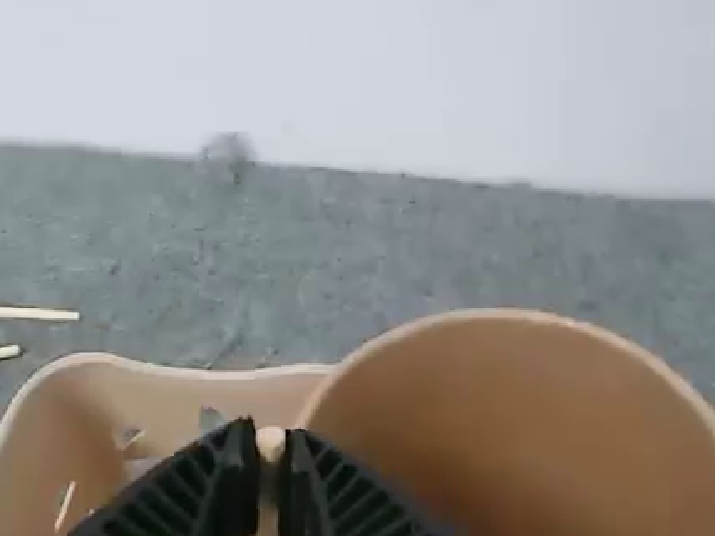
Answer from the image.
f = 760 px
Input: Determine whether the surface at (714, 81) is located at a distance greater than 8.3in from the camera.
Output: yes
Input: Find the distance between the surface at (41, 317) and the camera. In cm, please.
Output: 41.8cm
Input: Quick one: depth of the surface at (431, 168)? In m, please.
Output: 0.492m
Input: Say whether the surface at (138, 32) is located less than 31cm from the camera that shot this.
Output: no
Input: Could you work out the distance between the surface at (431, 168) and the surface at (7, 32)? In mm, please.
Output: 291mm
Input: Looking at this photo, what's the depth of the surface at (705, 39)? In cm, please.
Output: 40.5cm
